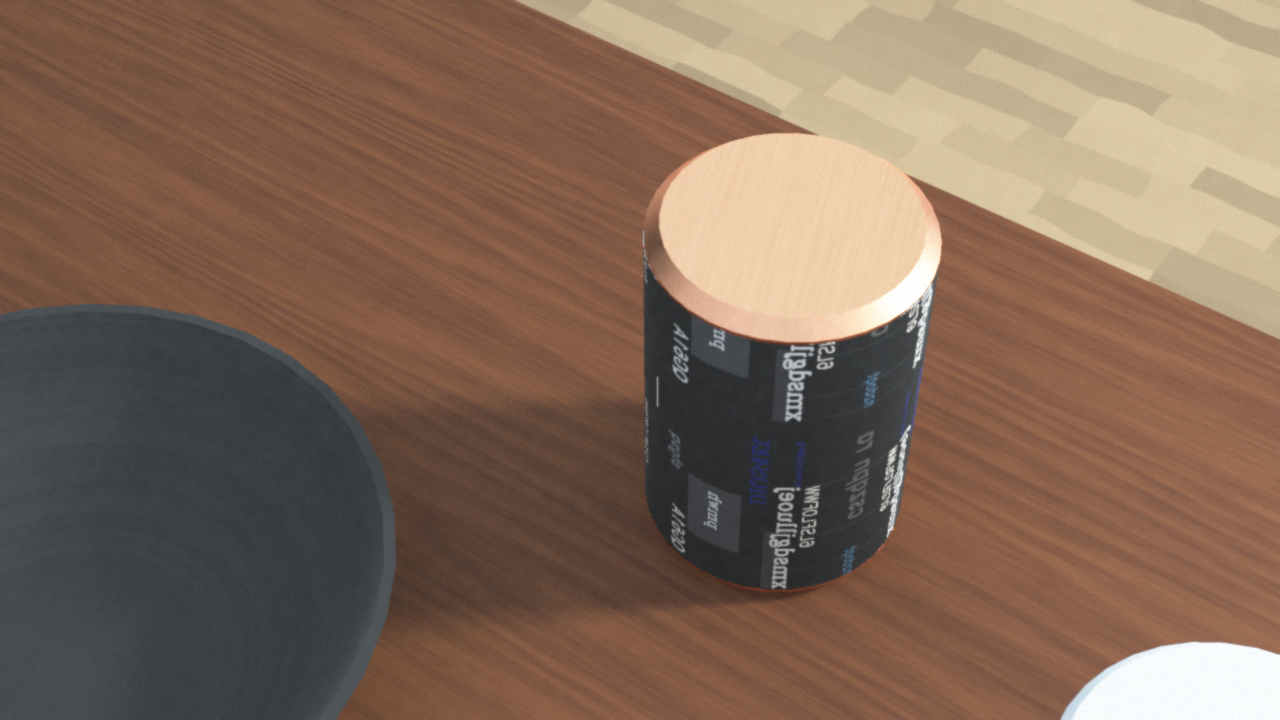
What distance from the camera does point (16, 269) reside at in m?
0.598

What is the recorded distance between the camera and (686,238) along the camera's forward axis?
44.8cm

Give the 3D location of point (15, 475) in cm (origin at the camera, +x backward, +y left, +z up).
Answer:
(-52.2, 17.8, -3.3)

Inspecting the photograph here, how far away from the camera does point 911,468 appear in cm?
54.0

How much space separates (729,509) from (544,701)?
7.1 centimetres

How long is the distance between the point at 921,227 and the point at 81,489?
0.823ft

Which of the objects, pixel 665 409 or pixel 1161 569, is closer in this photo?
pixel 665 409

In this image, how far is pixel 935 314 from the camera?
58.1 cm

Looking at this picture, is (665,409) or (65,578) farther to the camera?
(65,578)

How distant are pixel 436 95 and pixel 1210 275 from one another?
1.141 m

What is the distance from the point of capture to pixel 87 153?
63.6cm

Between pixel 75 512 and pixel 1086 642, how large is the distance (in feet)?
0.939

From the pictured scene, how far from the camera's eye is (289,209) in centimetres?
61.6

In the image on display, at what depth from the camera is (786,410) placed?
17.64 inches

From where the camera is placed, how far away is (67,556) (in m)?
0.515

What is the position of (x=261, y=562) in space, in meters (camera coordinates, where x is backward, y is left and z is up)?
(-0.506, 0.105, -0.056)

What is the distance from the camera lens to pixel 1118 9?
189.6 centimetres

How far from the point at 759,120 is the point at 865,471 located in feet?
0.671

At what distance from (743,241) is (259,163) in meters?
0.245

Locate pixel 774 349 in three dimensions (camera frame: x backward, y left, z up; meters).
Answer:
(-0.432, -0.032, 0.002)
